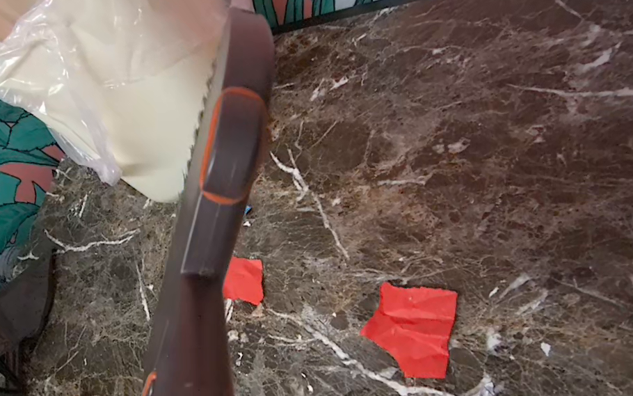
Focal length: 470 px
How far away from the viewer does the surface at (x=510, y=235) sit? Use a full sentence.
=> The distance between the camera and the surface at (x=510, y=235) comes out to 40.6cm.
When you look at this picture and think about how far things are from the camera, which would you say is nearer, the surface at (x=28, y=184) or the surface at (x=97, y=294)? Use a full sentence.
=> The nearer to the camera, of the surface at (x=28, y=184) and the surface at (x=97, y=294), is the surface at (x=97, y=294).
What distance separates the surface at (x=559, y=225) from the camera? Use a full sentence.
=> The z-distance from the camera to the surface at (x=559, y=225) is 39.7cm.
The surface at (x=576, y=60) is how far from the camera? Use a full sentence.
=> The distance from the camera to the surface at (x=576, y=60) is 46.3cm.
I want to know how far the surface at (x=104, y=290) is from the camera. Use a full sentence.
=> The camera sees the surface at (x=104, y=290) at a depth of 56.9cm.
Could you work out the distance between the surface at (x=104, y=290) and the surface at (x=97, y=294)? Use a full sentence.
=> distance from the surface at (x=104, y=290) to the surface at (x=97, y=294) is roughly 1.3cm
